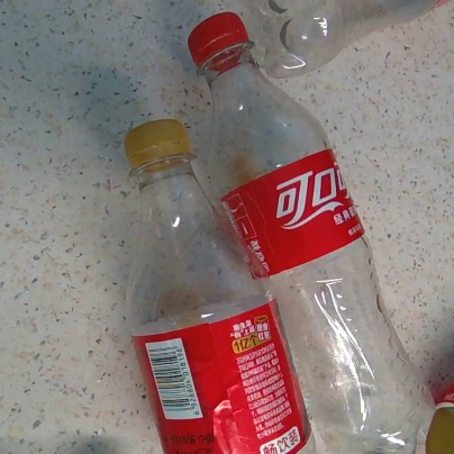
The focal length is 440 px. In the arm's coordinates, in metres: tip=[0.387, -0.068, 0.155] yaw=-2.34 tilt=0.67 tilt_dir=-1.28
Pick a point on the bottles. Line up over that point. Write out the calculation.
Bottles: pixel (232, 382)
Where the gripper would land: (110, 360)
Offset right in the image ≈ 0.037 m
Offset up in the image ≈ -0.003 m
Image right, in the arm's axes = (cos(yaw), sin(yaw)) = (cos(-2.34), sin(-2.34)) = (-0.696, -0.718)
Image up, in the arm's axes = (-sin(yaw), cos(yaw)) = (0.718, -0.696)
Move = offset right × image right + offset up × image up = 0.037 × (-0.696, -0.718) + (-0.003) × (0.718, -0.696) = (-0.028, -0.024) m
Goal = tip + move = (0.387, -0.068) + (-0.028, -0.024) = (0.359, -0.092) m
Length of the move = √((-0.028)² + (-0.024)²) = 0.037 m
Lined up already (within 0.02 m)? 0.037 ≥ 0.02, so no
